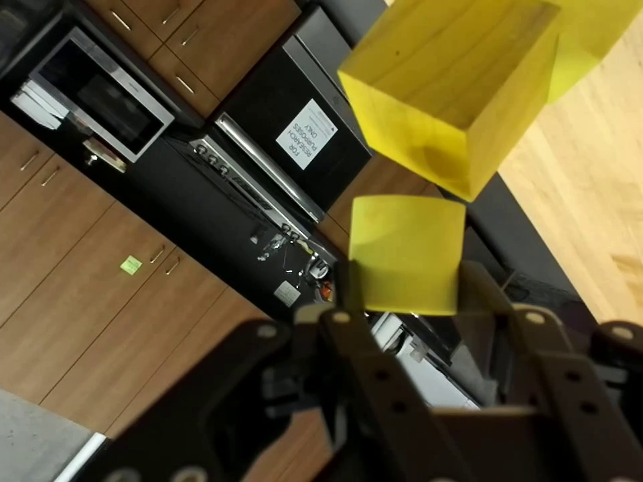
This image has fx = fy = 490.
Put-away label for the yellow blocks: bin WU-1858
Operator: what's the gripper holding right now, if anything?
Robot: It's holding a small yellow block between its fingers.
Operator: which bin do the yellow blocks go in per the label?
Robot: The yellow blocks go in bin WU-1858.
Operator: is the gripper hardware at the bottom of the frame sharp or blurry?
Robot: Dark and somewhat blurry.
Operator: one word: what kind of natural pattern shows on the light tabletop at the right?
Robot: Woodgrain
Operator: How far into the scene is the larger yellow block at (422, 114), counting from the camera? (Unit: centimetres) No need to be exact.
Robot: 15
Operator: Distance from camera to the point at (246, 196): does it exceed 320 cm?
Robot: nope
